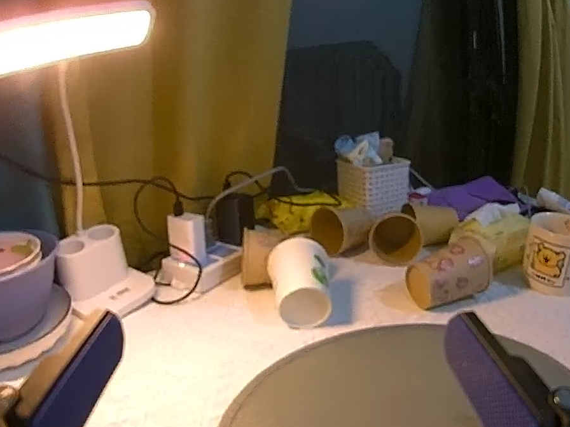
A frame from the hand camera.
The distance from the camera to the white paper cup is 39.9 centimetres.
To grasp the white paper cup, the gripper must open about 5.8 centimetres.
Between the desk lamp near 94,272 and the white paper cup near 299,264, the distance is 23.5 centimetres.
